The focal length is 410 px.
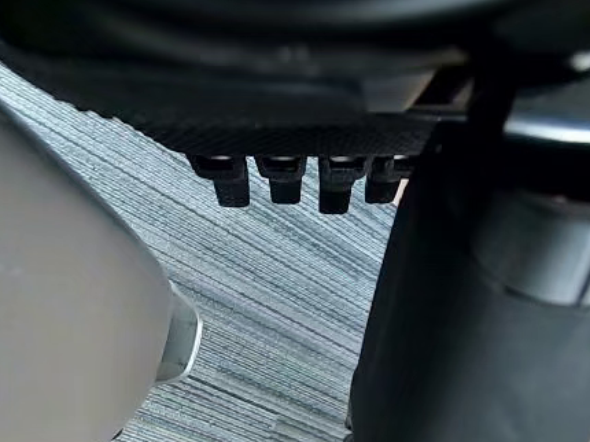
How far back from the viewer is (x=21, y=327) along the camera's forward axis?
0.079 metres

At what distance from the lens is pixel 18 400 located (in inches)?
3.14

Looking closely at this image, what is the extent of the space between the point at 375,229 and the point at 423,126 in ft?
1.834

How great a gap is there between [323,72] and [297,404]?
1.729ft

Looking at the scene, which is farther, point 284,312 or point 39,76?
point 284,312

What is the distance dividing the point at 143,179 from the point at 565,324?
1.642 ft

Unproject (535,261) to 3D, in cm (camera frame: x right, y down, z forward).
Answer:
(2.5, 0.4, 4.1)

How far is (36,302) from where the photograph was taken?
0.270ft

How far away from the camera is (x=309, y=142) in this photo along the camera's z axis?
0.074 m

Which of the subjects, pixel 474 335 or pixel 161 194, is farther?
pixel 161 194

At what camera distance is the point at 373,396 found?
5.8 centimetres

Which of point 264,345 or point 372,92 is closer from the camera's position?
point 372,92

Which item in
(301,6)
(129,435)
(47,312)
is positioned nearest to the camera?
(301,6)

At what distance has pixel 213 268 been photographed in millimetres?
505

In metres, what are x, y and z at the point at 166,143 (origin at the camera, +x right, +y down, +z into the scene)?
(-0.024, -0.014, 0.081)

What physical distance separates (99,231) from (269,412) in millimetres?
461

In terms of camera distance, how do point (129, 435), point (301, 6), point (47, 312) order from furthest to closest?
point (129, 435)
point (47, 312)
point (301, 6)

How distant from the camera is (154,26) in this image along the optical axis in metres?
0.046

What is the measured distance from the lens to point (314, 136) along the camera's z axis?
0.070m

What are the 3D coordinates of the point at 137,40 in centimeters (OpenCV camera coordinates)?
(-1.7, -1.9, 4.7)

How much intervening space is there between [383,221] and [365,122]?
0.571 m

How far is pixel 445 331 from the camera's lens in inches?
1.86

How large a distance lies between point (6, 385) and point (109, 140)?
0.456 m
